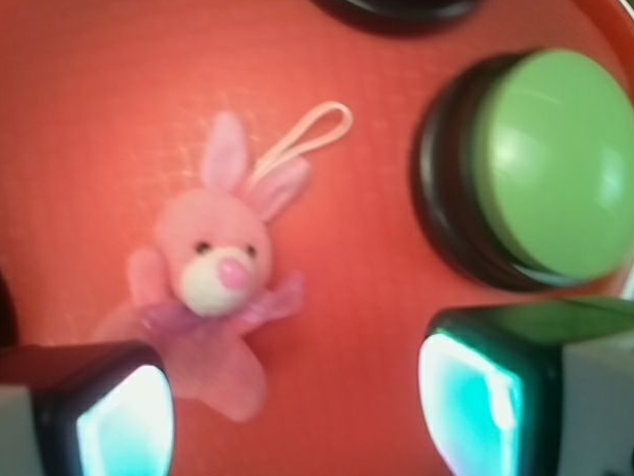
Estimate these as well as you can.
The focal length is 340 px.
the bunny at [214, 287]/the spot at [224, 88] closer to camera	The bunny at [214, 287].
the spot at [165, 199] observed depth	0.11 metres.
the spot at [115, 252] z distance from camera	0.11 metres.
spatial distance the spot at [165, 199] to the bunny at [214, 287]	0.05 metres.
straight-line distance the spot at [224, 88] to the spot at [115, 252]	0.07 metres.
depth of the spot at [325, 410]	0.12 metres.
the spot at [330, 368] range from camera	0.12 metres.
